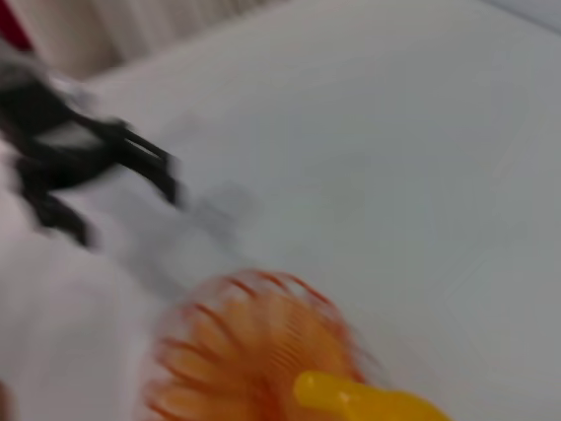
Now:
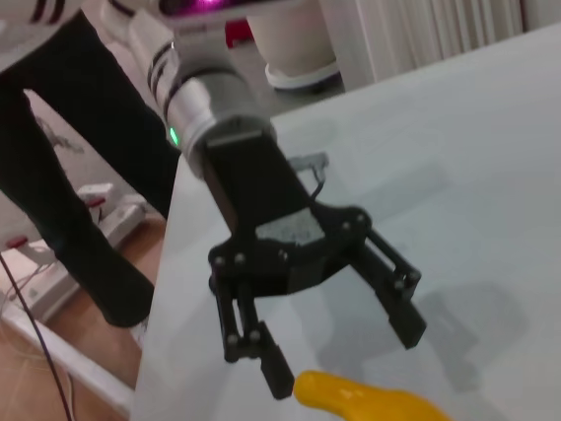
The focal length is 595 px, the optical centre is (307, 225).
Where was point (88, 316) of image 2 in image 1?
out of view
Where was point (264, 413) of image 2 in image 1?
[91, 313]
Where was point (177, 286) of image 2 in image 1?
out of view
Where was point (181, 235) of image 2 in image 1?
out of view
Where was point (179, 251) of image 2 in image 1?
out of view
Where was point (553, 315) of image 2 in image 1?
[299, 201]
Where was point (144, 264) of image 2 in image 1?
out of view
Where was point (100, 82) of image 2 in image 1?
out of view
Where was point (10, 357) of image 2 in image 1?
out of view
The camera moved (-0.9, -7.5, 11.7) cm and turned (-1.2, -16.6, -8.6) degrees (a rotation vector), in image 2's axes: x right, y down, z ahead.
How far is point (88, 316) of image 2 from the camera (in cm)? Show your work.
Same point in image 1: out of view, so can't triangulate
Depth by eye ≈ 196.2 cm
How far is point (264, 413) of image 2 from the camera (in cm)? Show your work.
Same point in image 1: (91, 313)
Lens distortion: small
Corrected for the turn = (91, 313) rotated by (1.2, 16.6, 8.6) degrees = (263, 277)
Parallax in y = 277 - 413 = -136 px
Pixels from centre = 277 - 225 = 52 px
Depth = (focal length * move down - pixels from centre * move ahead) / parallax = (595 * (-7.5) - 52 * 11.7) / (-136) = (-4462.5 - 608.4) / (-136) = -5070.9 / (-136) = 37.3 cm
